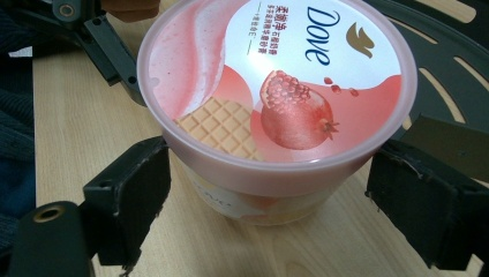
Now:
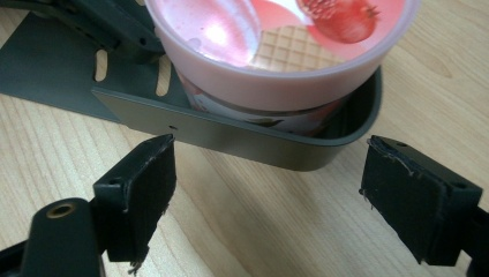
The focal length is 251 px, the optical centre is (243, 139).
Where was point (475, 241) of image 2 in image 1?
on the gripper
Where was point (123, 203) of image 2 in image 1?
on the gripper
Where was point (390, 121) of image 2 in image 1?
out of view
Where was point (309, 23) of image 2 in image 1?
moved
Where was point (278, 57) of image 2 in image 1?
moved
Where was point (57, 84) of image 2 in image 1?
hidden
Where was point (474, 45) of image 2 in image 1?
out of view
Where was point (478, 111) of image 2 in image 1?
out of view
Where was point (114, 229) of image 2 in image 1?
on the gripper
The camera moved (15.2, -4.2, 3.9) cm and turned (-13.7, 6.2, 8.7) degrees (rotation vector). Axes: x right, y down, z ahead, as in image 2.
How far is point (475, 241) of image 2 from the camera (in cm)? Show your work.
In image 1: it moves with the camera, so can't triangulate
Depth ~ 6.1 cm
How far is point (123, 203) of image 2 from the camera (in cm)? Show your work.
In image 1: it moves with the camera, so can't triangulate
Depth ~ 6.2 cm
